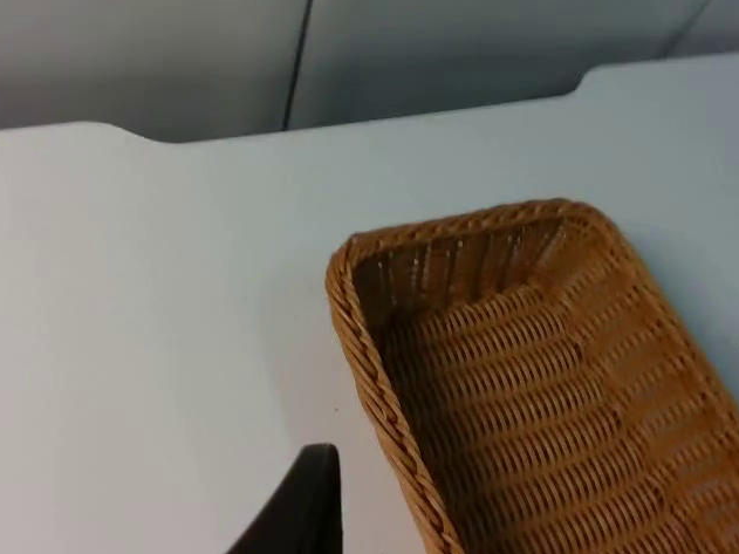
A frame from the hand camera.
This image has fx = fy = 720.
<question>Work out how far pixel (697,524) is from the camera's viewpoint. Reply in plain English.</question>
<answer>Pixel (697,524) sits about 38.0 cm away.</answer>
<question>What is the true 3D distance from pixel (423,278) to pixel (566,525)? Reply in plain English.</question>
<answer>My estimate is 15.6 cm.</answer>
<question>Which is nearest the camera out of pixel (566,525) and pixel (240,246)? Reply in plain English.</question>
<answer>Pixel (566,525), it seems.</answer>
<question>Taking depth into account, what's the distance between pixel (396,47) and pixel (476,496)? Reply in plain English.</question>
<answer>My estimate is 34.9 cm.</answer>
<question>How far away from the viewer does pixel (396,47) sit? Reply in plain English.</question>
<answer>It's roughly 56.4 cm from the lens.</answer>
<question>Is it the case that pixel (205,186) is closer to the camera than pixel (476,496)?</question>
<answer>no</answer>
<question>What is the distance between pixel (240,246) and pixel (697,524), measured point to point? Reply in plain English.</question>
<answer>I'd say 30.4 cm.</answer>
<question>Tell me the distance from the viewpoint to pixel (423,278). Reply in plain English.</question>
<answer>Looks like 42.4 cm.</answer>
